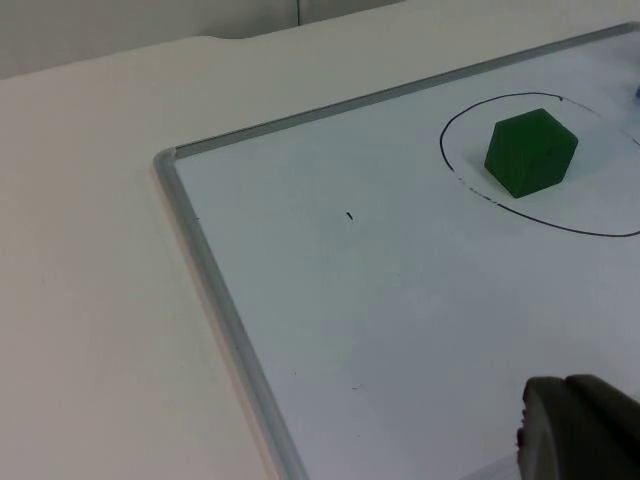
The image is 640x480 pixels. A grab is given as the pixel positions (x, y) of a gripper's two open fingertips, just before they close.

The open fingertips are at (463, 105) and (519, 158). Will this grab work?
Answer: No

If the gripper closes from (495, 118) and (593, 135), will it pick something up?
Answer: No

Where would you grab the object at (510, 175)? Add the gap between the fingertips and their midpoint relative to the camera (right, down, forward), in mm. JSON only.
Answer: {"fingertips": [[483, 139], [583, 167]], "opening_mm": 87, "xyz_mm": [183, -86, 542]}

